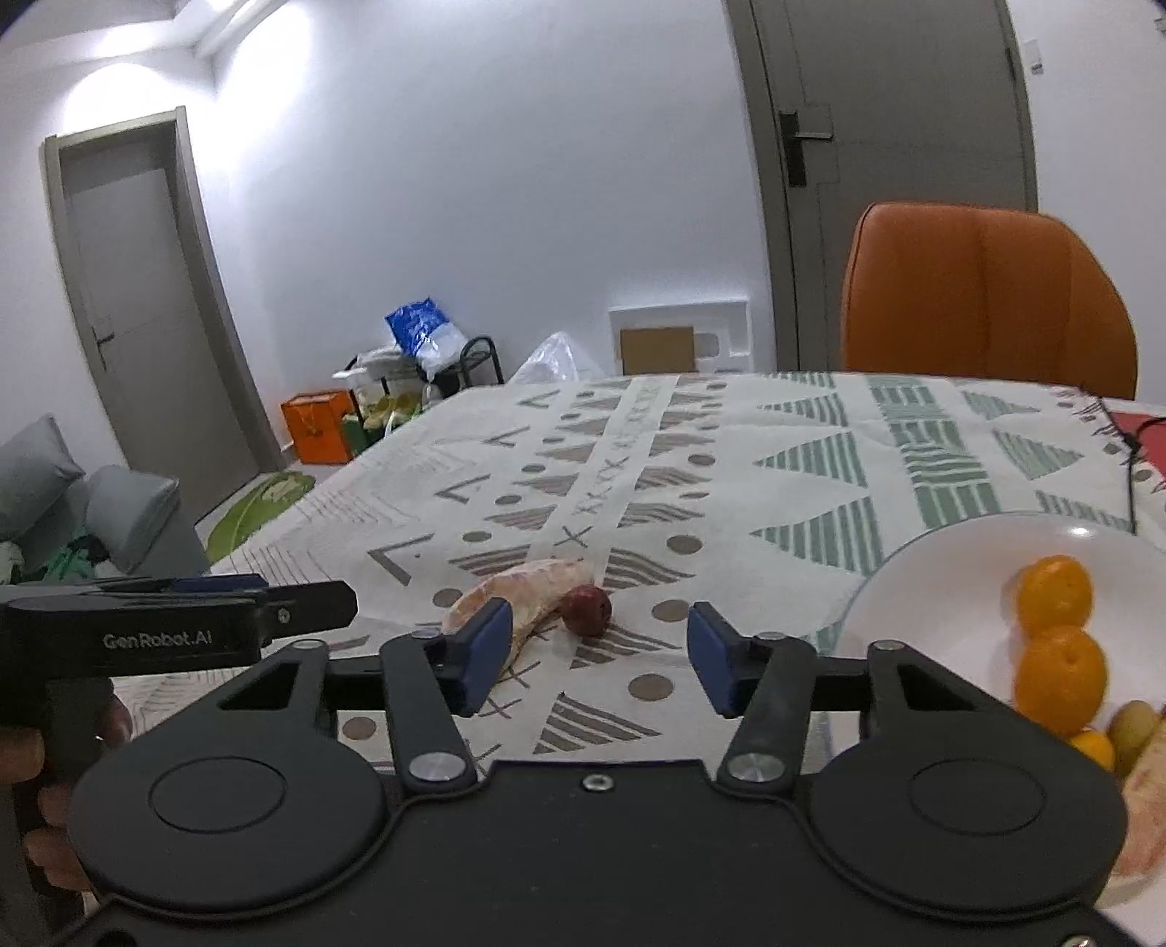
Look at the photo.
distance camera to the red fruit: 245 mm
width across the red fruit: 24 mm
the orange near x=1054, y=593 depth estimate: 160 mm
